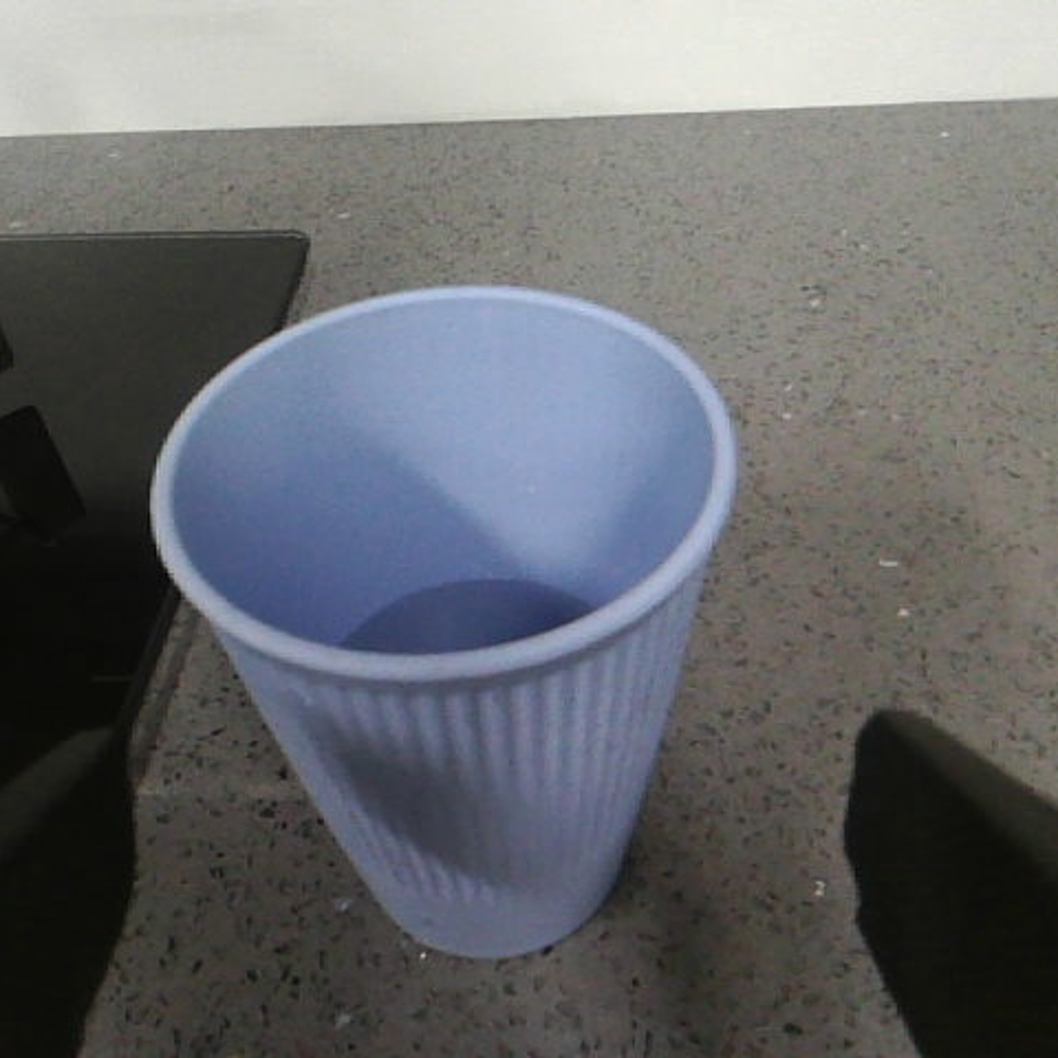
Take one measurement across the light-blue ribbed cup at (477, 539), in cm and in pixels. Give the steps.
Real span ≈ 9.8 cm
Endpoints: (334, 310), (640, 797)
Span in pixels = √((640 − 334)² + (797 − 310)²) = 575 px
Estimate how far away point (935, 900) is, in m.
0.091
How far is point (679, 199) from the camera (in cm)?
42.0
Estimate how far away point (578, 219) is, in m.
0.414
